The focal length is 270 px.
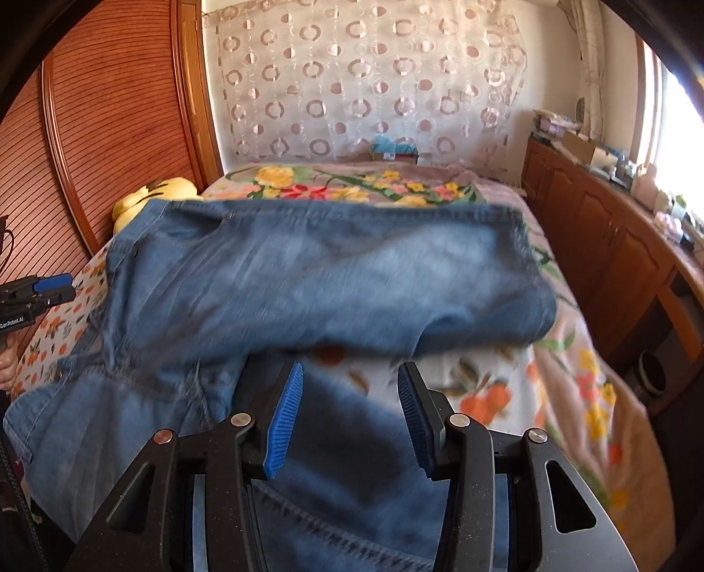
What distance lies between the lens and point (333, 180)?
3.466 ft

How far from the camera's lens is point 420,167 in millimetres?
1121

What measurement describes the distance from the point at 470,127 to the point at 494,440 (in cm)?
197.4

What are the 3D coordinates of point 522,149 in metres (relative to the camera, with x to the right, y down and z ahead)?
(1.215, -1.070, 1.428)

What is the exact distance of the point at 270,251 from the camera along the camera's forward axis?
0.257 metres

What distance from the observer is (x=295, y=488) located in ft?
0.344

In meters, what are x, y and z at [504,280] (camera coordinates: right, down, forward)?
(0.134, -0.018, 0.211)

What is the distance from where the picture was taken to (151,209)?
0.333 meters

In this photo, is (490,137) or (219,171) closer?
(490,137)

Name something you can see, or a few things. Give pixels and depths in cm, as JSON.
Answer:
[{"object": "folded-over leg", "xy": [330, 281], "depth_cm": 20.0}]

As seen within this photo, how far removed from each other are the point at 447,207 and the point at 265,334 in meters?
0.233

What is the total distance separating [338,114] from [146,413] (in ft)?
6.471

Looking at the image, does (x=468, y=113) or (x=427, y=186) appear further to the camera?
(x=468, y=113)

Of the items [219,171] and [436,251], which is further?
[219,171]

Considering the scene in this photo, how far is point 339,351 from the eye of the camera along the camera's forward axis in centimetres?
18.7

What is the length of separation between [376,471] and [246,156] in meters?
2.312

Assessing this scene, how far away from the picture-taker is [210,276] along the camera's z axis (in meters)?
0.229

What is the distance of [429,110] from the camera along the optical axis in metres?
1.442
